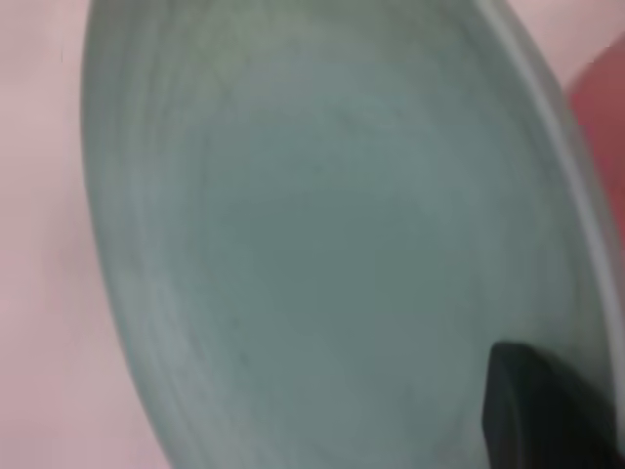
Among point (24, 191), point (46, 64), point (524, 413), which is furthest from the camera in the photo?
point (46, 64)

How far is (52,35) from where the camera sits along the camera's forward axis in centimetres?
48.1

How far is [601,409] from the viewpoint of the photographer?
0.366ft

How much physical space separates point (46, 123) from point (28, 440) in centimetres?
23.6

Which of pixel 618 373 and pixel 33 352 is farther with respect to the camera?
pixel 33 352

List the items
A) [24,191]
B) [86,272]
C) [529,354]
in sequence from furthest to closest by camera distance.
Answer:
[24,191] → [86,272] → [529,354]

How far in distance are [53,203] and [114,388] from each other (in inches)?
5.89

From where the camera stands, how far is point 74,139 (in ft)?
1.46

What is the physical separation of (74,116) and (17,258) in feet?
0.38

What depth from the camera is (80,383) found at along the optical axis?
1.179 ft

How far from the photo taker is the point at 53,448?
34.3cm

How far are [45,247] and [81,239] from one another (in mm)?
26

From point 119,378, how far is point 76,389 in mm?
26

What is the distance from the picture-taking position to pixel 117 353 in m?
0.36

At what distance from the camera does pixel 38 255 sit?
16.03 inches

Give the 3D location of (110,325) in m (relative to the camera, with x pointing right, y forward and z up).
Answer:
(-0.123, 0.374, -0.054)

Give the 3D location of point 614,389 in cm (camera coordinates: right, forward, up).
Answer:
(5.5, 10.8, -2.7)

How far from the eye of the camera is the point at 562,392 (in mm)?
104

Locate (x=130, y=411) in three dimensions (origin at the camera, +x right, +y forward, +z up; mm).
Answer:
(-103, 347, -100)

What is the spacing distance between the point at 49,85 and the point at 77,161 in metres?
0.08

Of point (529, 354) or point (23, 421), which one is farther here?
point (23, 421)

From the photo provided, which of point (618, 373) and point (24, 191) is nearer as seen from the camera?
point (618, 373)

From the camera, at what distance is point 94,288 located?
388 mm
